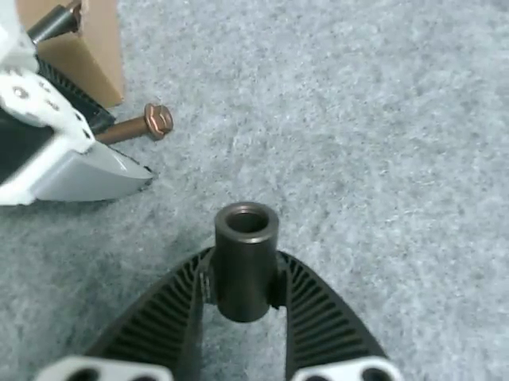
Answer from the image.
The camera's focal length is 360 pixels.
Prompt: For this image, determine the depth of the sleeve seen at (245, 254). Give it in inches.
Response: Approximately 4 inches.

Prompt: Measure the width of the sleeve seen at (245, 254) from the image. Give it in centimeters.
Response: Approximately 2 centimeters.

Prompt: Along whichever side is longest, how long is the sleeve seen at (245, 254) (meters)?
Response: Approximately 0.04 meters.

